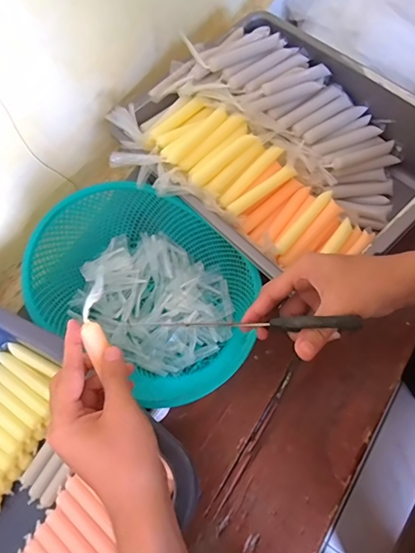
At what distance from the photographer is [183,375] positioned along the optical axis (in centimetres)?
54.5

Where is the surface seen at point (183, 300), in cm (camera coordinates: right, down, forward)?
(-3.0, 3.1, 56.1)

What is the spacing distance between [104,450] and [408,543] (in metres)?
0.494

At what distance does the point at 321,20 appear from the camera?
73.0 cm

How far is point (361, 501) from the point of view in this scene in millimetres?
738

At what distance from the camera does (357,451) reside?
488 mm

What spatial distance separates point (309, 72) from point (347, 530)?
736mm

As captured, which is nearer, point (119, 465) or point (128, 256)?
point (119, 465)

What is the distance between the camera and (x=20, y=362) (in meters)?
0.567

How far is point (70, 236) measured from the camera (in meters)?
0.586

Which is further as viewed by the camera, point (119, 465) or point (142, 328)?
point (142, 328)

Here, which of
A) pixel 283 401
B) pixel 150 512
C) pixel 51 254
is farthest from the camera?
pixel 51 254

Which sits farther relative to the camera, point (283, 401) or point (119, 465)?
point (283, 401)

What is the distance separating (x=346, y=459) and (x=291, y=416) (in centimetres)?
7.5

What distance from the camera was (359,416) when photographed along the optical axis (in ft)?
1.641

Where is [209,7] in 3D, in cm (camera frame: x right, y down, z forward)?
(0.3, -45.5, 67.4)

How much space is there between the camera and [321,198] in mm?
530

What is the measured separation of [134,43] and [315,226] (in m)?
0.363

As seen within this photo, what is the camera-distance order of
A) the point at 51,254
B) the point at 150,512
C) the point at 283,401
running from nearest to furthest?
1. the point at 150,512
2. the point at 283,401
3. the point at 51,254

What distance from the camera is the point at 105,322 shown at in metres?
0.575

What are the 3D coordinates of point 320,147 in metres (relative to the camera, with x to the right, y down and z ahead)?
(0.154, -0.175, 0.548)

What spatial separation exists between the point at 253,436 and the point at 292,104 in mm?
427

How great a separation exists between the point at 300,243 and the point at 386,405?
22.4cm
